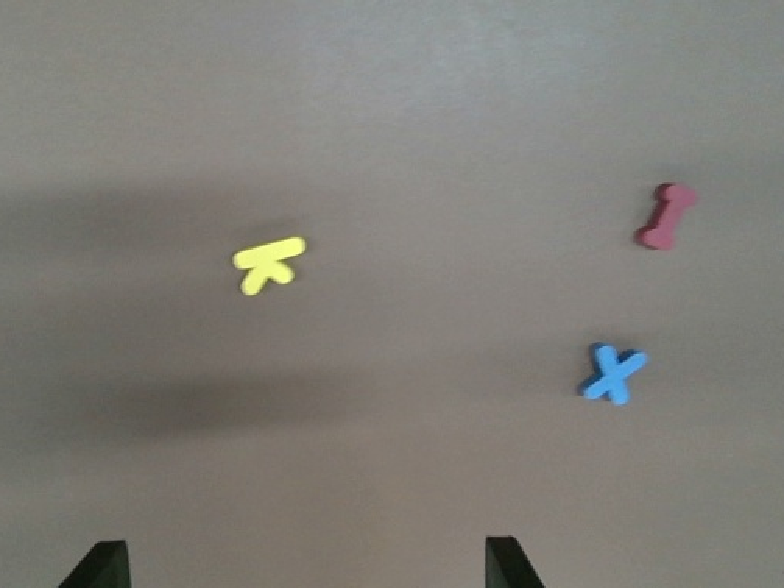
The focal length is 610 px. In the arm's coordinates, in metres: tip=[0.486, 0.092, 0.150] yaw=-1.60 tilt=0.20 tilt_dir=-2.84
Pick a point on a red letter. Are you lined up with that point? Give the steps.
Red letter: at (664, 214)
Where the gripper would land: (304, 352)
Error right in the image ≈ 0.181 m
Error up in the image ≈ 0.068 m
Image right, in the arm's axes = (cos(yaw), sin(yaw)) = (cos(-1.60), sin(-1.60)) = (-0.029, -1.000)
Image up, in the arm's axes = (-sin(yaw), cos(yaw)) = (1.000, -0.029)
Move = error right · image right + error up · image up = 0.181 · (-0.029, -1.000) + 0.068 · (1.000, -0.029) = (0.063, -0.183) m
New position = tip + move = (0.486, 0.092) + (0.063, -0.183) = (0.549, -0.091) m
Distance to move = √(0.063² + (-0.183)²) = 0.194 m
Lined up (within 0.02 m)? 0.194 ≥ 0.02, so no
